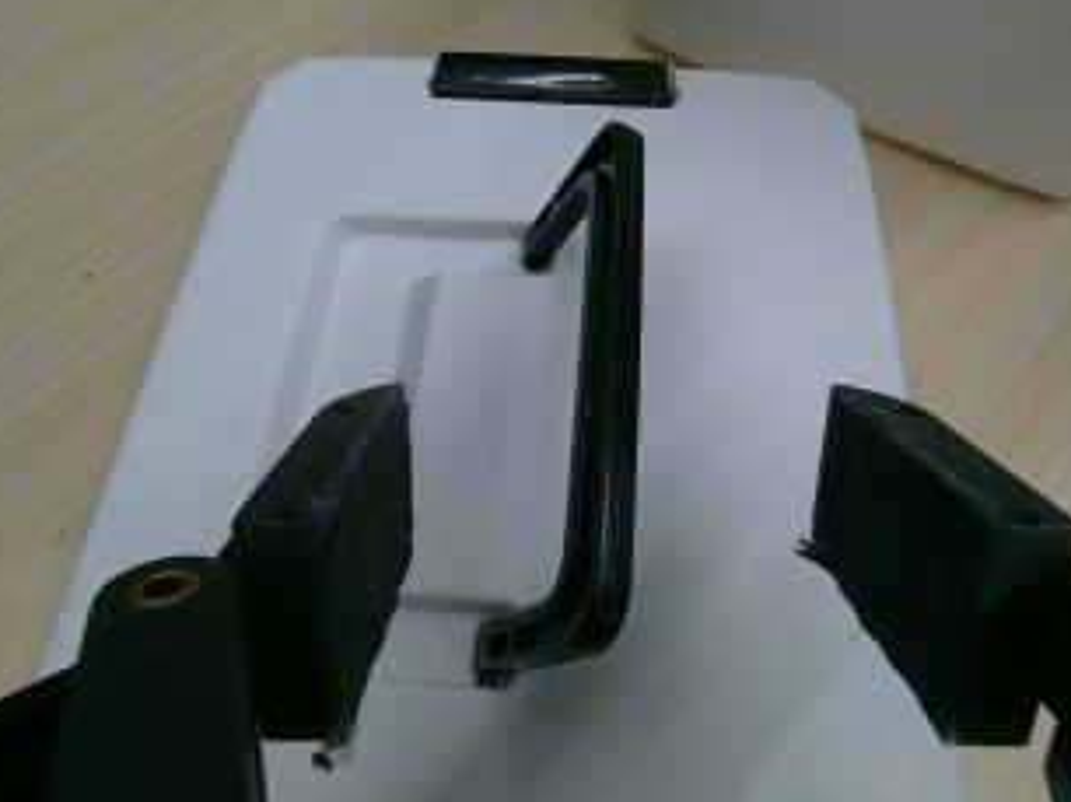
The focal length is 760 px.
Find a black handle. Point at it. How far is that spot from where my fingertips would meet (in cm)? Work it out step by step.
Where the fingertips would meet: pixel (614, 439), depth: about 11.4 cm
Black handle: pixel (561, 628), depth: about 12.2 cm
Ahead = object depth - fingertip depth = 12.2 - 11.4 = 0.8 cm
Right of the fingertips: about -0.8 cm
Down from the fingertips: about 3.1 cm
Total distance = sqrt(ahead^2 + right^2 + down^2) = sqrt(0.8^2 + (-0.8)^2 + 3.1^2) = 3.3 cm
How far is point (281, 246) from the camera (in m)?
0.20
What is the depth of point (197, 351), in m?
0.18
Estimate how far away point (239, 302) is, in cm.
18.8
